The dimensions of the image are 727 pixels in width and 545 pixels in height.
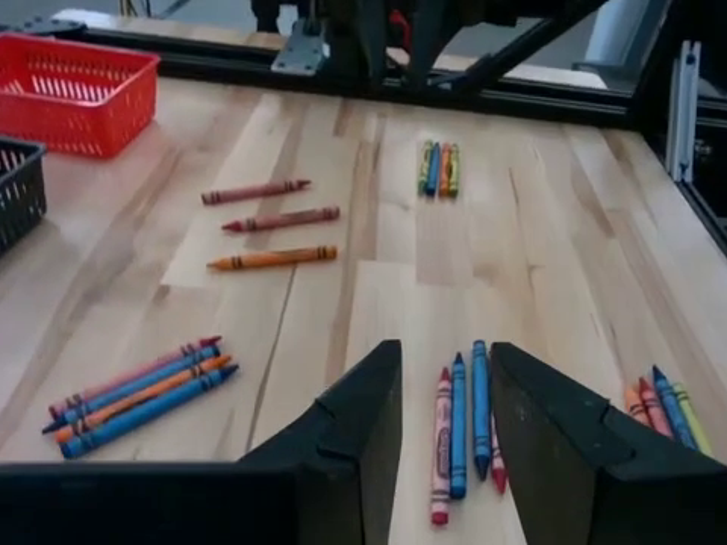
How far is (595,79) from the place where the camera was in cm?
67.9

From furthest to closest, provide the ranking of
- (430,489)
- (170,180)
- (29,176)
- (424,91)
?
(424,91) > (170,180) > (29,176) > (430,489)

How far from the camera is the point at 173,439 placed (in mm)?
263

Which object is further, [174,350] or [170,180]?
[170,180]

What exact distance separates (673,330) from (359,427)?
352 mm

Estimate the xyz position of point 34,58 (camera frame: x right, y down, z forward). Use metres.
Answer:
(-0.318, -0.208, 0.501)

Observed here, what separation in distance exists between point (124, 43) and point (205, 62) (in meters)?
0.117

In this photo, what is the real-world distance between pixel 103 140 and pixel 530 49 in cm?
43.5

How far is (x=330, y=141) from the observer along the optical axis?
49.9 centimetres

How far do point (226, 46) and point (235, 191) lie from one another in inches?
11.49

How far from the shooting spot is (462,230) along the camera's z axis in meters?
0.408

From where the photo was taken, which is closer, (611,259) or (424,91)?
(611,259)

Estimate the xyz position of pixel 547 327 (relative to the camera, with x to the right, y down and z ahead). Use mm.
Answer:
(129, 39, 333)

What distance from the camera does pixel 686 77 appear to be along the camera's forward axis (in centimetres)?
49.7

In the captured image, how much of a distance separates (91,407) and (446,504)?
190 mm

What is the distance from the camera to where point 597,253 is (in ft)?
1.300

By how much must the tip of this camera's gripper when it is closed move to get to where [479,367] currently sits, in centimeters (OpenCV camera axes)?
(5.3, 3.8, 19.0)

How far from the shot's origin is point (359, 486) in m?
0.055

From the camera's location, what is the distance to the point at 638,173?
1.646 ft

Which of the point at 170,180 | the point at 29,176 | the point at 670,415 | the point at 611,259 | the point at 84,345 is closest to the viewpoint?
the point at 670,415

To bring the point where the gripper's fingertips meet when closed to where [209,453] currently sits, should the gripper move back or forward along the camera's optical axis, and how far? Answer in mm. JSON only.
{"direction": "forward", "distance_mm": 150}

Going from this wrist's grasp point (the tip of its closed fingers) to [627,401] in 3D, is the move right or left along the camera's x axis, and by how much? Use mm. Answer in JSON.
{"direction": "right", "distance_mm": 144}

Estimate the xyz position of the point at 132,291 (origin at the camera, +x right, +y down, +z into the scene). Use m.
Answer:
(-0.152, 0.013, 0.337)

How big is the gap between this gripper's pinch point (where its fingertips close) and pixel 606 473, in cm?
5.4

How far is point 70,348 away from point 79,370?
0.060ft

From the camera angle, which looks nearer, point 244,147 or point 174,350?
point 174,350

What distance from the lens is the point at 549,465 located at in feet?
0.236
